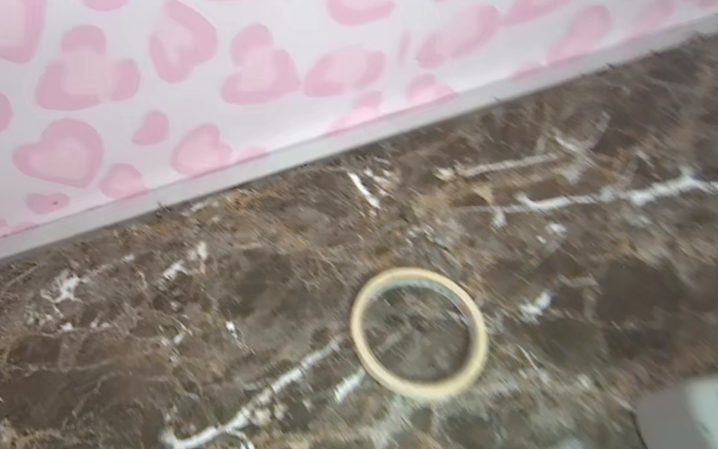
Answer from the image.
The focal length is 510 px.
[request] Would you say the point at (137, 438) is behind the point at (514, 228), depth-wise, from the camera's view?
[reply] No.
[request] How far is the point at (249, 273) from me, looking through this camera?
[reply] ~408 millimetres.
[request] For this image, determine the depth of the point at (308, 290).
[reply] ~406 millimetres.
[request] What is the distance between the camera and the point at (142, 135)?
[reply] ~406 millimetres.
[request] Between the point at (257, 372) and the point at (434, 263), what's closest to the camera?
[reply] The point at (257, 372).
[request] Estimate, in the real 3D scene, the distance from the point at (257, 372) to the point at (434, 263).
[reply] ~163 millimetres.
